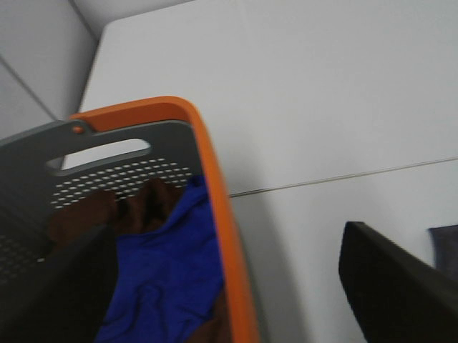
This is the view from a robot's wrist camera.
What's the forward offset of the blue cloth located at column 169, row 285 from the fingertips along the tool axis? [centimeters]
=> 20 centimeters ahead.
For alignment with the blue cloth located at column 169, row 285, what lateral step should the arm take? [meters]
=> My estimate is 0.06 meters to the left.
